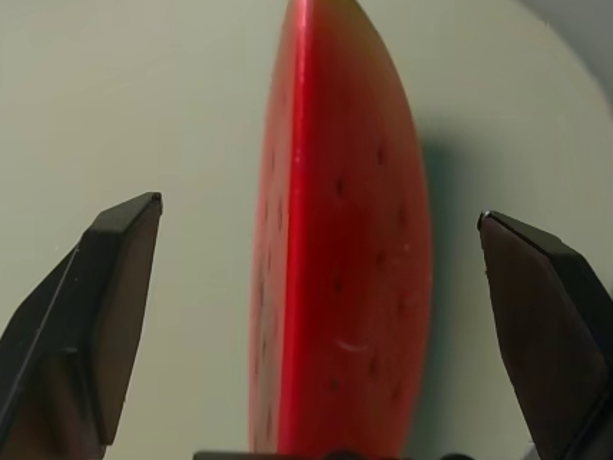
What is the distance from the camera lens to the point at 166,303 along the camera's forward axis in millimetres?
183

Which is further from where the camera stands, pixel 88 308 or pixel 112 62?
pixel 112 62

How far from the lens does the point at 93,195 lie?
7.52 inches

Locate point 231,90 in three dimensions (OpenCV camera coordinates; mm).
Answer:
(-24, -44, 176)

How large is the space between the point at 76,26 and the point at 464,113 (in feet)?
0.448

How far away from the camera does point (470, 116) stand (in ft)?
0.514

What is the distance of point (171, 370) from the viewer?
0.183 metres

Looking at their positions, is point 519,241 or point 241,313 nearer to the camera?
point 519,241

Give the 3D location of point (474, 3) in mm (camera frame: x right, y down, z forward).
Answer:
(46, -63, 155)

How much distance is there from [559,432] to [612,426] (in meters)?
0.011

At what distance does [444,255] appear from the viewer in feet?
0.530

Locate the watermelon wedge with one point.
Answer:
(344,235)

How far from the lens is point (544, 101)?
5.95 inches

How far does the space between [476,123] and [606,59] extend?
0.116 feet

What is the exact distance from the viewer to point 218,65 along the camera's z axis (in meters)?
0.177

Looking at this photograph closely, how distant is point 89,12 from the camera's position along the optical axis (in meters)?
0.191

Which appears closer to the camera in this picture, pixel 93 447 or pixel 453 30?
pixel 93 447

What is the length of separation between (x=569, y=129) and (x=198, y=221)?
0.110 m
